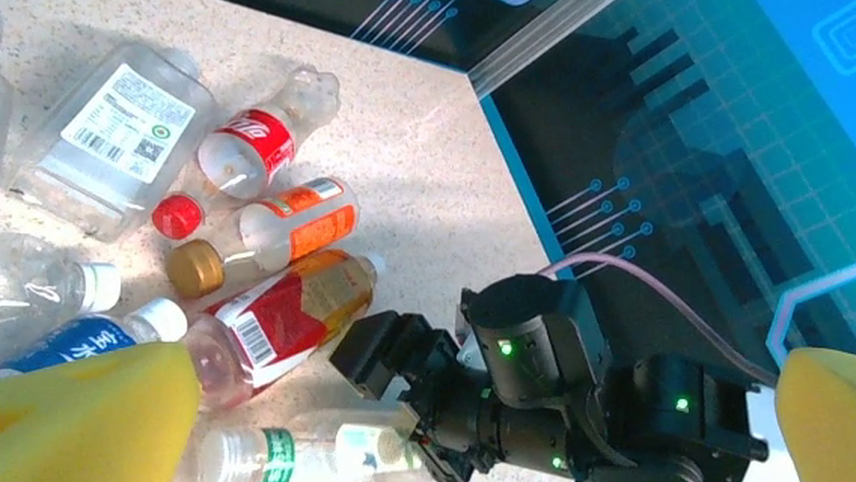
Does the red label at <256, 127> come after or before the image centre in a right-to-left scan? After.
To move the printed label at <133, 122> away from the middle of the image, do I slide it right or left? Left.
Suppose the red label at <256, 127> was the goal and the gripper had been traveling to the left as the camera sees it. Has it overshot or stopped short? Stopped short.
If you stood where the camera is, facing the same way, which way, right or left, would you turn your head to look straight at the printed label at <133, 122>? Left.
